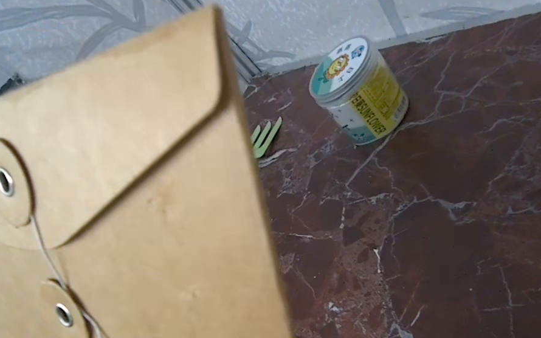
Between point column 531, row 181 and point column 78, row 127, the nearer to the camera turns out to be point column 78, row 127.
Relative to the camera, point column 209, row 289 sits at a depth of 85 mm.
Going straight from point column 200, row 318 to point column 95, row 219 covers 36 mm.
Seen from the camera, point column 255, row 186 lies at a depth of 73 mm.
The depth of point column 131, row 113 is 82 mm.
